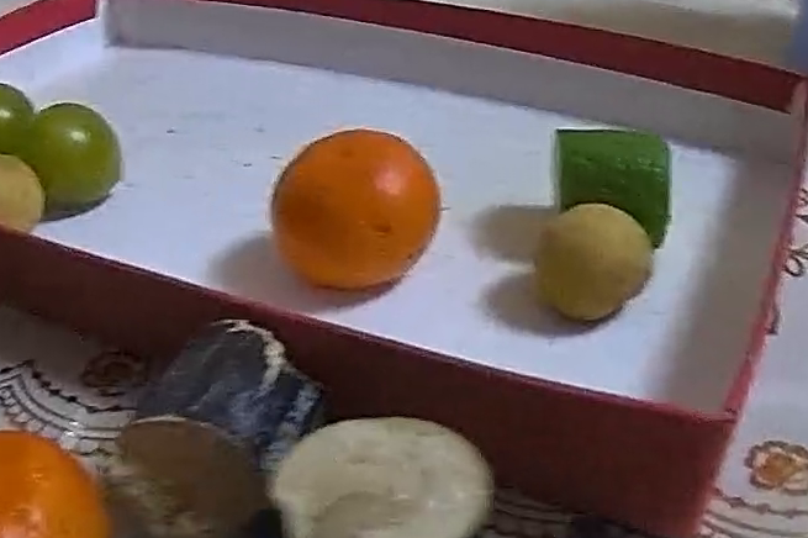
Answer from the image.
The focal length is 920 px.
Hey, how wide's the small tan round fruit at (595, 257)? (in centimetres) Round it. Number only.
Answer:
3
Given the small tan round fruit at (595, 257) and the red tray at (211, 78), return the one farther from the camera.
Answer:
red tray
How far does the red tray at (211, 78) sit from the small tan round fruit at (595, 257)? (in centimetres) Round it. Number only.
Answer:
21
